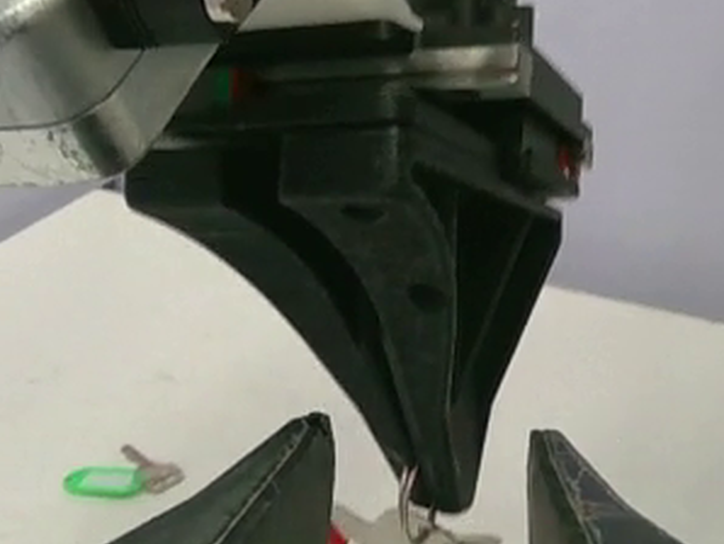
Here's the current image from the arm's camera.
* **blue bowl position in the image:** no blue bowl in view
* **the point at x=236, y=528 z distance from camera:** 3.9 inches
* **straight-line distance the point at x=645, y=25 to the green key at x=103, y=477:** 19.3 inches
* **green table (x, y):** no green table in view
